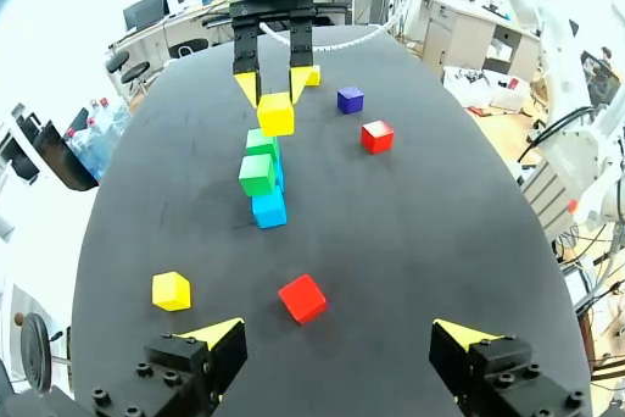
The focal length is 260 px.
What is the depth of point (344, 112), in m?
0.369
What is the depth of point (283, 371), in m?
0.200
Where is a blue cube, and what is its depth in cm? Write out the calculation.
Location: (269, 211)
Edge pixels: (253, 214), (284, 203)
Span in pixels = sqrt((284 - 253)**2 + (214 - 203)**2) = 33 px
Real span ~ 3.3 cm
Distance = focal length * real span / span in pixels = 260 * 3.3 / 33 = 26.0 cm
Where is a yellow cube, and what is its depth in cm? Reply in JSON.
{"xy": [169, 285], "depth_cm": 20.5}
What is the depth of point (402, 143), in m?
0.337
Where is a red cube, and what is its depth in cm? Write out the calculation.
Location: (302, 296)
Edge pixels: (291, 281), (314, 316)
Span in pixels = sqrt((314 - 291)**2 + (316 - 281)**2) = 42 px
Real span ~ 3.5 cm
Distance = focal length * real span / span in pixels = 260 * 3.5 / 42 = 21.7 cm
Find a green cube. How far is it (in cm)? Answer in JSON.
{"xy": [256, 174], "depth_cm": 23.0}
